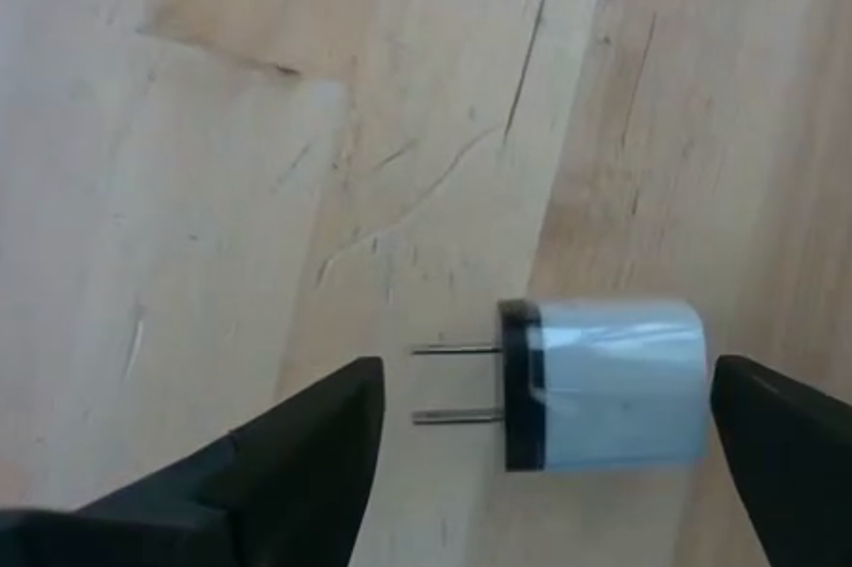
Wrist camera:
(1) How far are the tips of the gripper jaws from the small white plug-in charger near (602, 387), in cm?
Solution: roughly 1.3 centimetres
